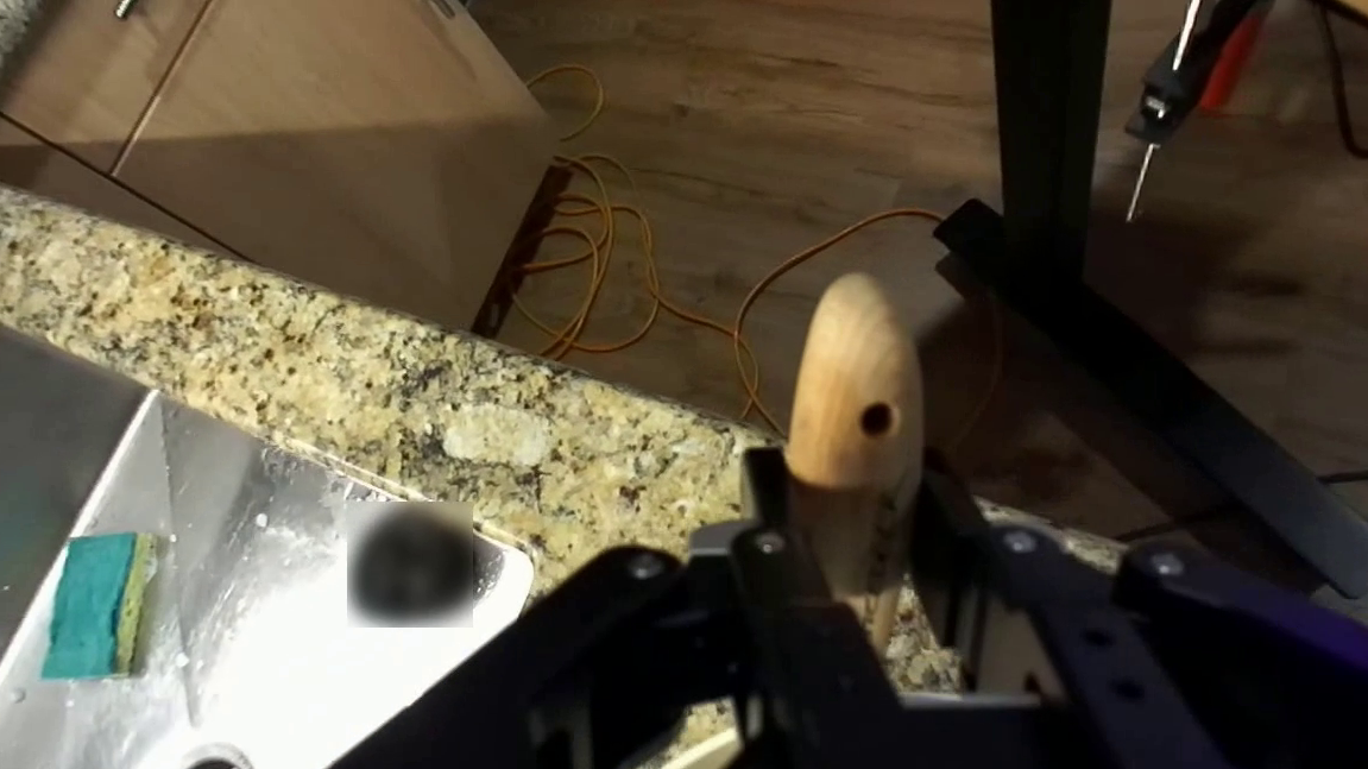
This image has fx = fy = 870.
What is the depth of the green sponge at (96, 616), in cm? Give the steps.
Physical size ≈ 11.1 cm
Opposite edges: (84, 678), (114, 535)
Size in the image = sqrt((114 - 84)^2 + (678 - 535)^2) = 146 px
Depth = focal length * physical size / size in the image = 870 * 11.1 / 146 = 66.1 cm
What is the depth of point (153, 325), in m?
0.554
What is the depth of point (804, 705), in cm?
8.7
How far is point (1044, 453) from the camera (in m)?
1.162
